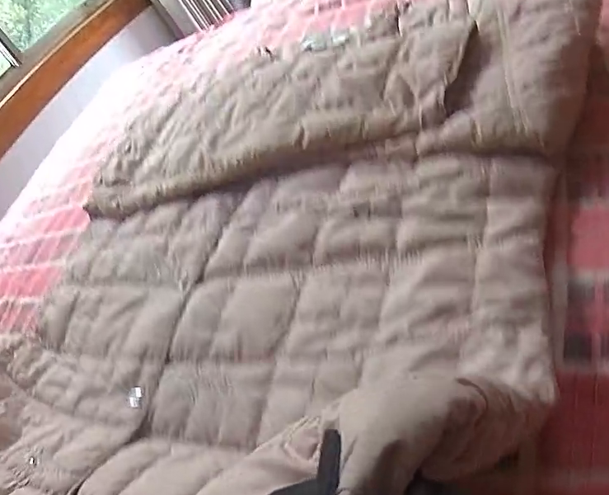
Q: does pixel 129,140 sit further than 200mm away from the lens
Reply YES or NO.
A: YES
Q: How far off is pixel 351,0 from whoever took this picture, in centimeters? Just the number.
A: 65.2
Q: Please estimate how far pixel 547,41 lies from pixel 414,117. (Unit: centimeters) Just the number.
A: 11.1
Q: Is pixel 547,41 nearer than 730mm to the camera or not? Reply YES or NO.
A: YES
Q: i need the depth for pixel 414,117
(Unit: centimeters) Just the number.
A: 32.7
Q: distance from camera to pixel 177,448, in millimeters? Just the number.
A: 267
